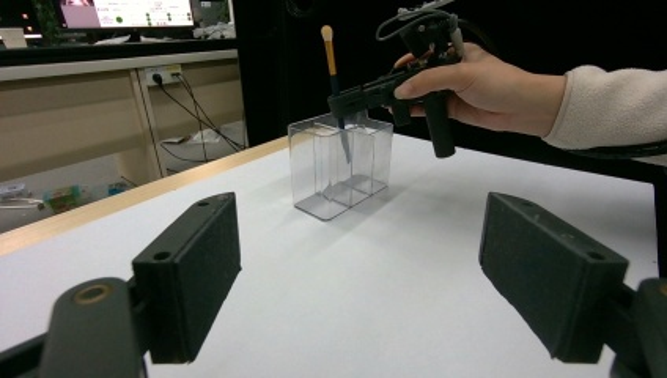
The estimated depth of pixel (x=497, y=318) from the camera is 0.265 m.
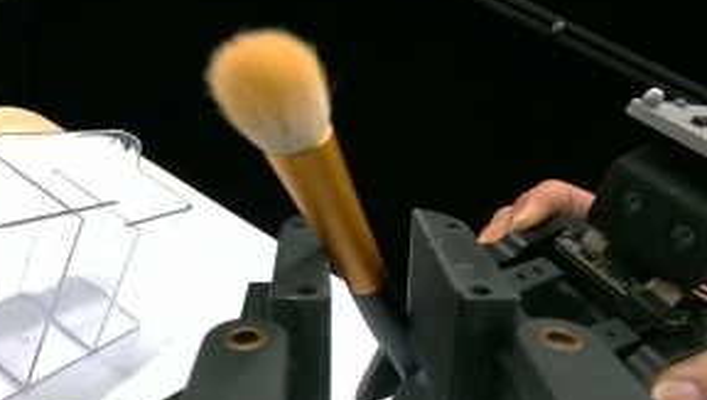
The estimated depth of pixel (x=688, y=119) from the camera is 0.181 m.
